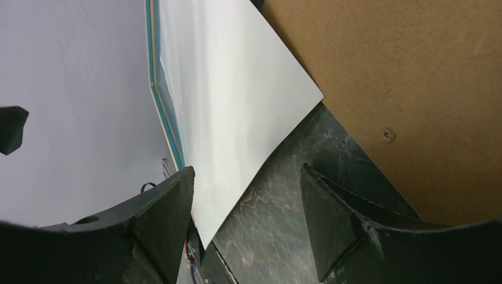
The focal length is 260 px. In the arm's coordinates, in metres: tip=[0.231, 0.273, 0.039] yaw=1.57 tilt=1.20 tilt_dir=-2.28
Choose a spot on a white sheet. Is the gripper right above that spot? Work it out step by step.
White sheet: pixel (244, 92)
Spot straight below the gripper: (292, 163)
Offset right in the image ≈ -0.045 m
Offset up in the image ≈ 0.044 m
Image right, in the arm's axes = (cos(yaw), sin(yaw)) = (cos(1.57), sin(1.57)) = (0.001, 1.000)
Image up, in the arm's axes = (-sin(yaw), cos(yaw)) = (-1.000, 0.001)
Move = offset right × image right + offset up × image up = -0.045 × (0.001, 1.000) + 0.044 × (-1.000, 0.001) = (-0.044, -0.045) m
New position = tip + move = (0.231, 0.273) + (-0.044, -0.045) = (0.187, 0.228) m
Length of the move = √((-0.044)² + (-0.045)²) = 0.063 m
Lined up (within 0.02 m)? 0.063 ≥ 0.02, so no
